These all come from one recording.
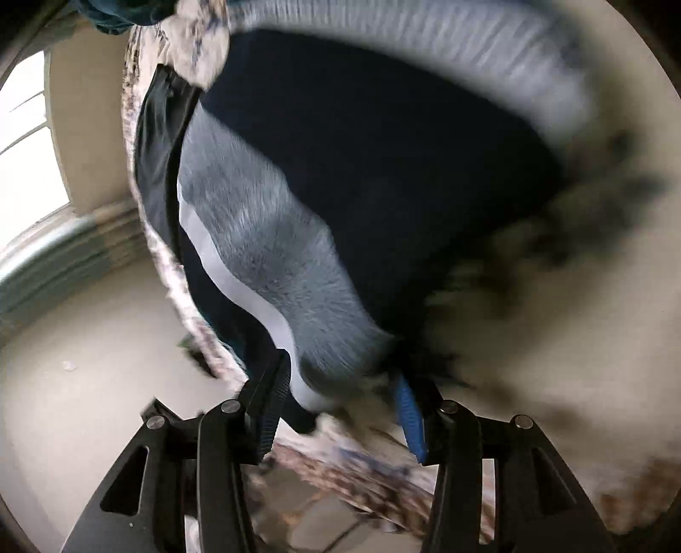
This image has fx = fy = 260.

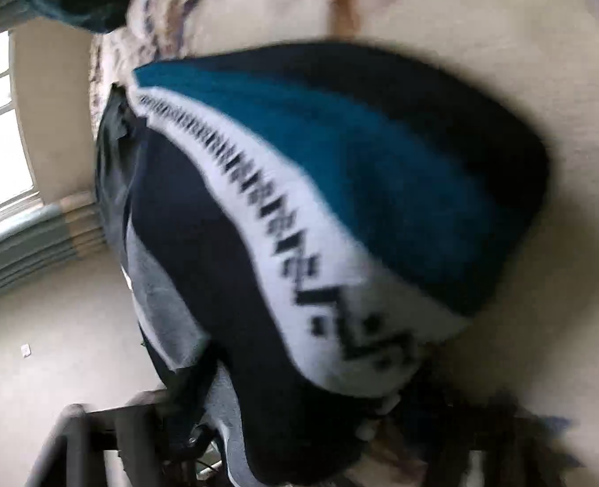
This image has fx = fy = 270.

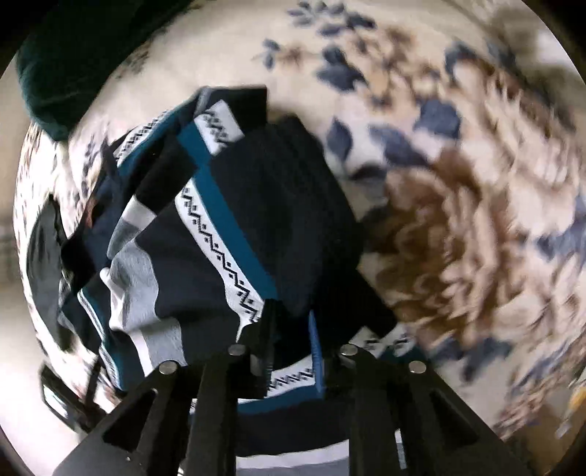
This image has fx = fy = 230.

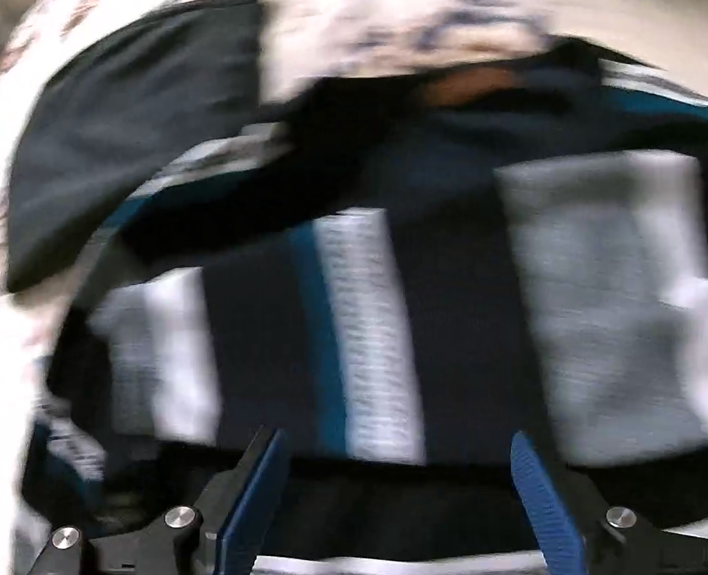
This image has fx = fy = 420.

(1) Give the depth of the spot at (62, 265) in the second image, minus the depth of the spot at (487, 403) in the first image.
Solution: 1717 mm
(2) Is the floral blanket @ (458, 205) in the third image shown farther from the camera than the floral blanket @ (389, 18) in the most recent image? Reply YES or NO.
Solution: NO
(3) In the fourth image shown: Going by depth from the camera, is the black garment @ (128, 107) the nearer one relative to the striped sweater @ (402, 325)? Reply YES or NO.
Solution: NO
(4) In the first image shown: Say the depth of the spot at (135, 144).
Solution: 370 mm
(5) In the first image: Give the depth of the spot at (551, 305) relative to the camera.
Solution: 77 mm
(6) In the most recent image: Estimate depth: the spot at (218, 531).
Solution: 67 mm
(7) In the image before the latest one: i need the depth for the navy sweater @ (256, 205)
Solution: 122 mm
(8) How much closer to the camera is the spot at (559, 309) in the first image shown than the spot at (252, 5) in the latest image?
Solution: 258 mm
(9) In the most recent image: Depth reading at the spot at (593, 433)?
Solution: 163 mm
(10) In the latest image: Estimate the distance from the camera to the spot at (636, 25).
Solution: 226 mm
